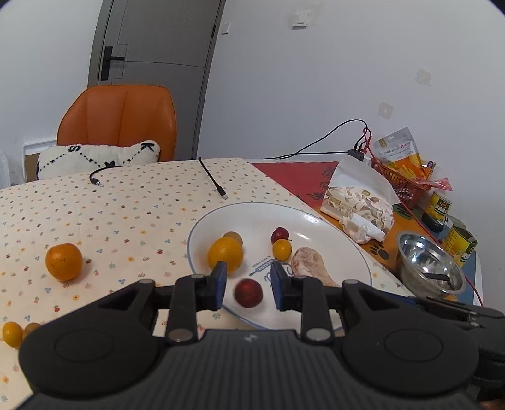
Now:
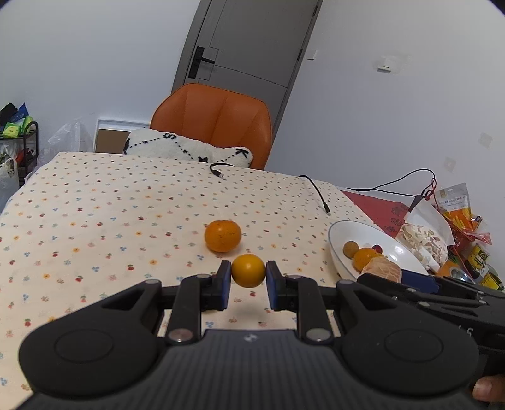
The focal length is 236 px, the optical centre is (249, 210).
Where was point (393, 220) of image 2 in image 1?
[323, 184]
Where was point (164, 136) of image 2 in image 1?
[69, 149]
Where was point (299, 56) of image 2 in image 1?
[213, 33]
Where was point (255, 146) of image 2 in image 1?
[161, 135]
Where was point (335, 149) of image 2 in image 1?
[260, 119]
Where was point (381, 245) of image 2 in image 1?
[286, 226]
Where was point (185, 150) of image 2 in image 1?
[90, 159]
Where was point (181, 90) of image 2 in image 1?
[81, 97]
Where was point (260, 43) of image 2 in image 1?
[169, 29]
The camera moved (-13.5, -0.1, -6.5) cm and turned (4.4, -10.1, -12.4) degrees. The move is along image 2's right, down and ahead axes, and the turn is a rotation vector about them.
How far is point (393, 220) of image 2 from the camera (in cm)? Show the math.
Same point in image 1: (323, 184)
Lens distortion: too large to triangulate
Estimated depth ≈ 60.3 cm
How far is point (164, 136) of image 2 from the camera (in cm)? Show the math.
Same point in image 1: (69, 149)
Lens distortion: too large to triangulate
Estimated depth ≈ 77.9 cm
